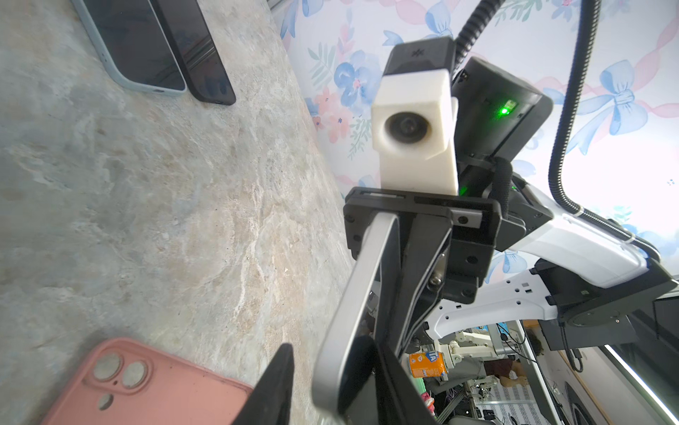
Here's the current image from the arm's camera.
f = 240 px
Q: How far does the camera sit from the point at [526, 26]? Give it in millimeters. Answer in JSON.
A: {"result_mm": 529}
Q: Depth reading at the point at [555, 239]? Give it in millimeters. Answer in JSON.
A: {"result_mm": 257}
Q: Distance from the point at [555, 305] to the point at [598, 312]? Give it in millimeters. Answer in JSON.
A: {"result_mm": 43}
